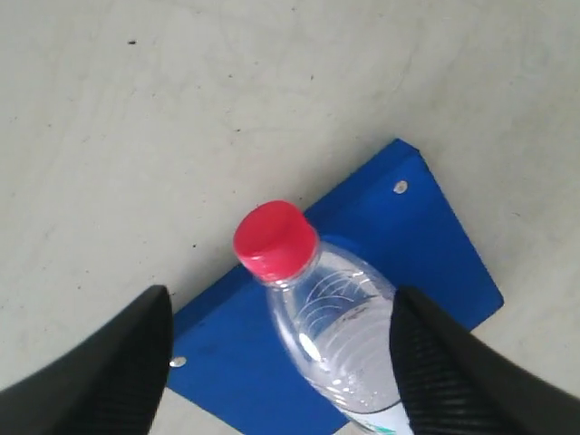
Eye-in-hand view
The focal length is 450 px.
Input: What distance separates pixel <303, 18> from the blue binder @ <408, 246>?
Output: 13.6 cm
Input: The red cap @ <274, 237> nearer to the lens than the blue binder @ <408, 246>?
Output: yep
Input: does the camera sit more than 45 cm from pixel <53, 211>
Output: nope
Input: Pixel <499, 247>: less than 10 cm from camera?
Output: nope
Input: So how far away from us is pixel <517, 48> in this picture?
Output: 25.1 cm
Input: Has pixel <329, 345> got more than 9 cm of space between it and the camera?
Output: yep
